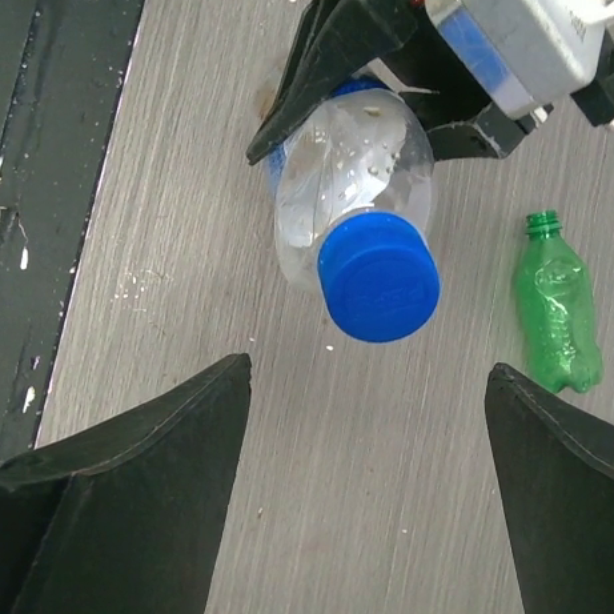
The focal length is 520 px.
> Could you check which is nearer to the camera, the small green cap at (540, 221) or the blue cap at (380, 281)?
The blue cap is in front.
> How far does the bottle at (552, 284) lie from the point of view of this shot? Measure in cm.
43.8 centimetres.
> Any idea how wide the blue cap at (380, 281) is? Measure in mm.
Around 30 millimetres, I'd say.
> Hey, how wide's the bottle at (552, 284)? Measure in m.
I'd say 0.062 metres.
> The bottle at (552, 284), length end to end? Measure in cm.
Maybe 15.1 centimetres.
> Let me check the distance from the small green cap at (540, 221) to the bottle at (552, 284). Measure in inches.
That's roughly 2.1 inches.
